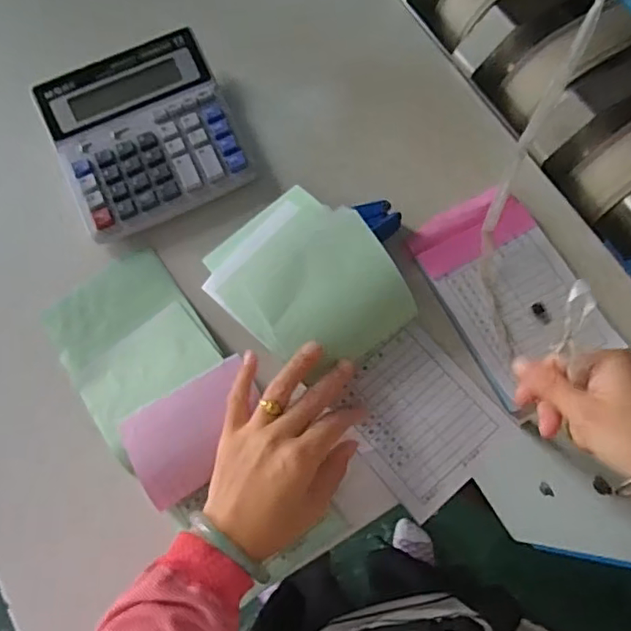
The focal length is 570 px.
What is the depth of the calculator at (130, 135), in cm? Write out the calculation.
Endpoints: (62, 168), (225, 102)
Real size ~ 16.0 cm
Size in pixels = sqrt((225 - 62)**2 + (168 - 102)**2) = 176 px
Depth = focal length * real size / size in pixels = 570 * 16.0 / 176 = 51.8 cm
